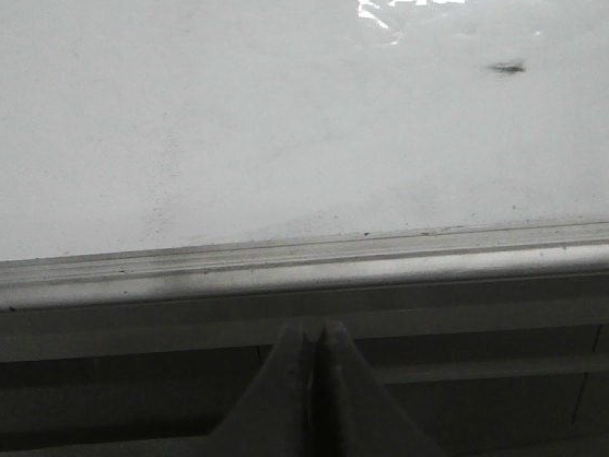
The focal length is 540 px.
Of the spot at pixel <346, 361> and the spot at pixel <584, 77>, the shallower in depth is the spot at pixel <346, 361>.
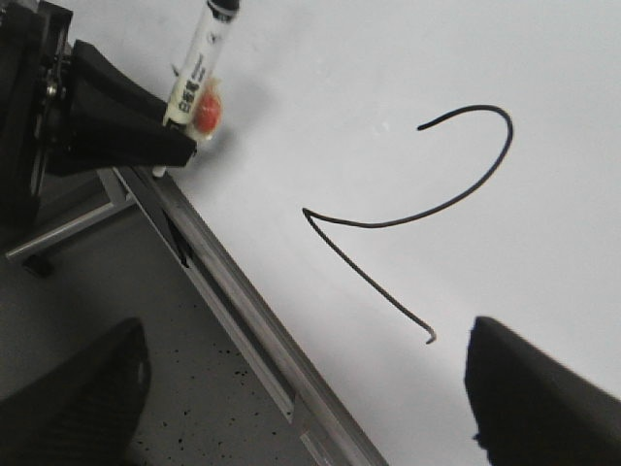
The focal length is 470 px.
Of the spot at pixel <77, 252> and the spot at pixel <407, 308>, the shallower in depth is the spot at pixel <407, 308>.
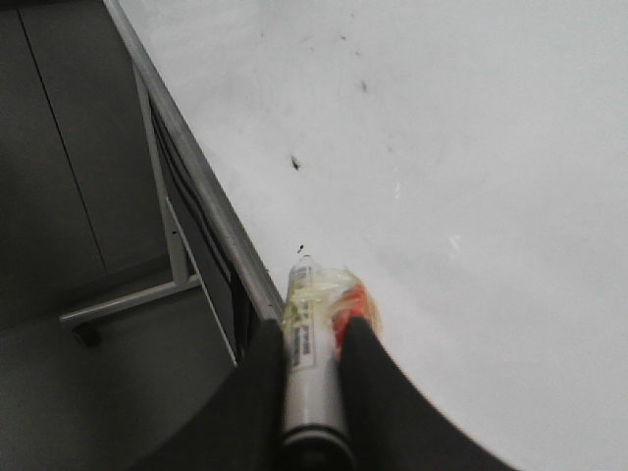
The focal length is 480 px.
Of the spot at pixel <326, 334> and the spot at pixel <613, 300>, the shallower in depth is the spot at pixel <326, 334>.
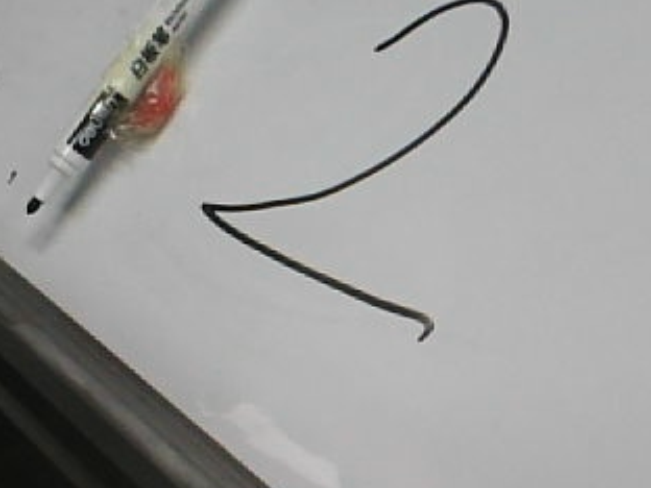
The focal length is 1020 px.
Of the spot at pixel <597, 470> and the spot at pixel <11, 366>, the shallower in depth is the spot at pixel <597, 470>.
